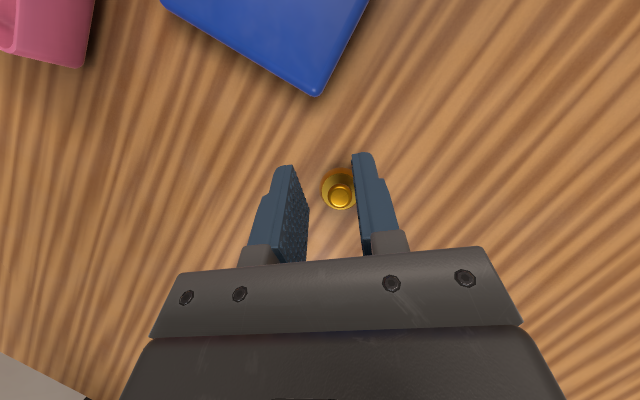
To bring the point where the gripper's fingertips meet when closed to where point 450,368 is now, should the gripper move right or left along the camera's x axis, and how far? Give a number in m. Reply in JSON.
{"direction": "right", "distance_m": 0.021}

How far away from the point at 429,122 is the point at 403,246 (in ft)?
0.576

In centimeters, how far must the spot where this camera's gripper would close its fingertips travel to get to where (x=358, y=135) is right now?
10.6

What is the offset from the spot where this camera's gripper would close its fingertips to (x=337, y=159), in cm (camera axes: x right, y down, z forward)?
(1.3, -3.2, 9.4)

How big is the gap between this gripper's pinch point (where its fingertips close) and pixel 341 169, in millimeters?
89

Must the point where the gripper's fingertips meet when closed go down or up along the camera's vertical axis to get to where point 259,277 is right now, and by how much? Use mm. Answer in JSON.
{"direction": "down", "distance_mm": 32}

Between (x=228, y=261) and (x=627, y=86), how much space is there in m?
0.406

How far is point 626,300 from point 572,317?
49mm

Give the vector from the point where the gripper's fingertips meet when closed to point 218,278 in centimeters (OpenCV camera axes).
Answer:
(-3.7, 3.4, -5.9)

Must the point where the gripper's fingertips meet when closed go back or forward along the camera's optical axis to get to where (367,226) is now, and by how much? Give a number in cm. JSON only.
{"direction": "back", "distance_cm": 4.9}

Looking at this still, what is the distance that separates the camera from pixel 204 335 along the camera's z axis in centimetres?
6.0

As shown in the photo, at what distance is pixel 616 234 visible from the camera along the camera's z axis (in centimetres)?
21.4

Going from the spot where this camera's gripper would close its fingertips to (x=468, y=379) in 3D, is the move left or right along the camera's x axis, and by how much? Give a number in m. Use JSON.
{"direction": "right", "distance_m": 0.024}

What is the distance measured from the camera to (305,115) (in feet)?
0.713

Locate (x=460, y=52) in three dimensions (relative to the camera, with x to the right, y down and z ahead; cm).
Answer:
(11.7, -12.3, 18.9)

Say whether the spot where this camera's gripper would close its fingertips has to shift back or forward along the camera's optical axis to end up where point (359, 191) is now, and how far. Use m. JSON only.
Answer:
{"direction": "back", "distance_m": 0.036}

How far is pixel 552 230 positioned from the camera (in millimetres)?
220

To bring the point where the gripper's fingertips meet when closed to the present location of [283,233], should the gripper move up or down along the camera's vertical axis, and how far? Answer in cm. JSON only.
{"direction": "down", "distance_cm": 2.2}

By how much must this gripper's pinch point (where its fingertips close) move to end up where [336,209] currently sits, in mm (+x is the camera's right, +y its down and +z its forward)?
(12, 18, 99)

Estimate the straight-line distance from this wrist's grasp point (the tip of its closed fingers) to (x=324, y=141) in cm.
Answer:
10.3
